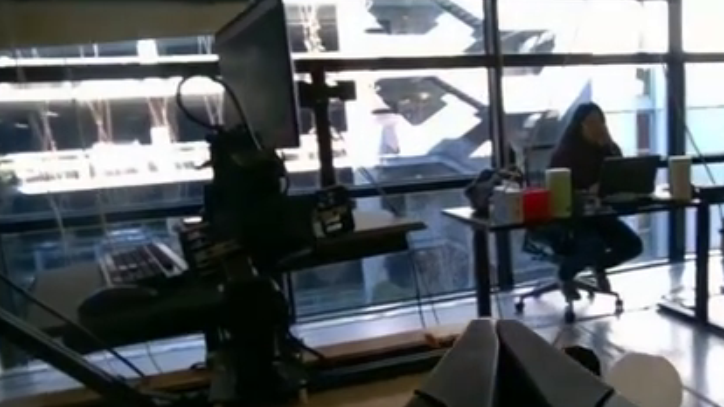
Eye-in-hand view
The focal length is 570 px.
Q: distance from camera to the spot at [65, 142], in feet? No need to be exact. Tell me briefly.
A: I'd say 12 feet.
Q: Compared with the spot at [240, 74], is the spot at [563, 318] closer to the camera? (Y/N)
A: N.
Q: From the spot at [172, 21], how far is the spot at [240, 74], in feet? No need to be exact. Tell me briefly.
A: Somewhere around 8 feet.
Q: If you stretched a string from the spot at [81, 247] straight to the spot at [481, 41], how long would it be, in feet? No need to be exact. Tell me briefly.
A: Looks like 9 feet.
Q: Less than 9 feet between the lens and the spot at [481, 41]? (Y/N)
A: N.
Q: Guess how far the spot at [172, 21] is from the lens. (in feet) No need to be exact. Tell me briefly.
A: The depth is 12 feet.
